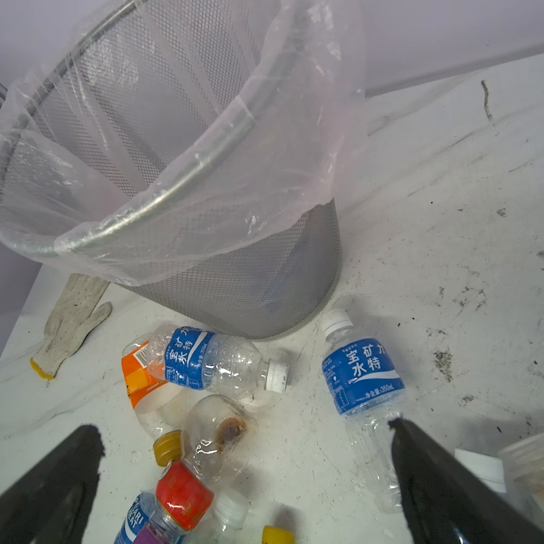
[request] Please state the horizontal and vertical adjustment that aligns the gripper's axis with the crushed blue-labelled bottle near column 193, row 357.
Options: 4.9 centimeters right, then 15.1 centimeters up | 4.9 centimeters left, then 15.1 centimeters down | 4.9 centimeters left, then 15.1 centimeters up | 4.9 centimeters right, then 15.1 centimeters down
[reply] 4.9 centimeters left, then 15.1 centimeters down
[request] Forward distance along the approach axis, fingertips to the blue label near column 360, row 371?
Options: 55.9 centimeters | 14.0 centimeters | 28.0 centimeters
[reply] 14.0 centimeters
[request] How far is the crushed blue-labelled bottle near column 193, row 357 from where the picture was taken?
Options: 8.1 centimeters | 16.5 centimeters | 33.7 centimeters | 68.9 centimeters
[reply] 33.7 centimeters
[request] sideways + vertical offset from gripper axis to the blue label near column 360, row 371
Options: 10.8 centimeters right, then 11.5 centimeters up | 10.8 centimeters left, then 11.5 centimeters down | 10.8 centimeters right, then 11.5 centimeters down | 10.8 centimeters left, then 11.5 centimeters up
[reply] 10.8 centimeters right, then 11.5 centimeters down
